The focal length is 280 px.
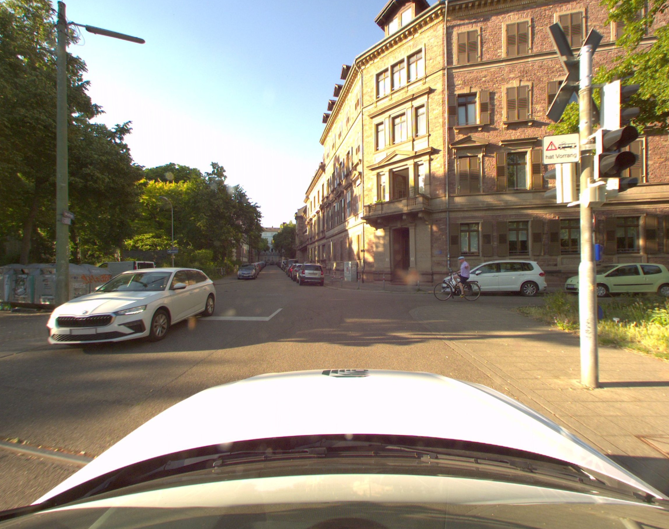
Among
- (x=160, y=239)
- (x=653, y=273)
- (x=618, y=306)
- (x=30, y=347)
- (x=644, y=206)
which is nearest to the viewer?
(x=30, y=347)

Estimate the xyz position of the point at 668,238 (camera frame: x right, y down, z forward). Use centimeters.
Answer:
(1753, -136, 1440)

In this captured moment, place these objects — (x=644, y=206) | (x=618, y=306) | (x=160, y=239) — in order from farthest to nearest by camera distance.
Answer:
(x=160, y=239), (x=644, y=206), (x=618, y=306)

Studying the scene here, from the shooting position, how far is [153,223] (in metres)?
45.8

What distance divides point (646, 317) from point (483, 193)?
40.0 ft

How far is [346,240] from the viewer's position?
2653 cm

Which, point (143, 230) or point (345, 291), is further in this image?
point (143, 230)

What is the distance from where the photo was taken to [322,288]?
48.8 feet

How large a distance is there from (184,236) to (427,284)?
2806 centimetres

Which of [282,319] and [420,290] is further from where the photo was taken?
[420,290]

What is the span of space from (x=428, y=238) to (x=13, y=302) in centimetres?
1908

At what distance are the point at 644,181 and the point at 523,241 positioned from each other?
24.6ft

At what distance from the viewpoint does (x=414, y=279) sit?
60.2 feet

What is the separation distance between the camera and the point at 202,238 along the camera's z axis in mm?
34067

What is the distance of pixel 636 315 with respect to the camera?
5.94 metres

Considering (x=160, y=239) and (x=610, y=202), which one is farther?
(x=160, y=239)

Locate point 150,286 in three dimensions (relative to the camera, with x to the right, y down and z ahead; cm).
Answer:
(-392, 46, 618)

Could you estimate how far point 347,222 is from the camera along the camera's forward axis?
26.1 m

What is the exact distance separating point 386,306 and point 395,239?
11.7 meters

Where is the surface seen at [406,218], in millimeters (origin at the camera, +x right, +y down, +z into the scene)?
(4840, -3002, 18688)

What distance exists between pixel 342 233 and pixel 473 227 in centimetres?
1323

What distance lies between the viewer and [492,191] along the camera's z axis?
1633 cm

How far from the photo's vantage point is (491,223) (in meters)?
16.3
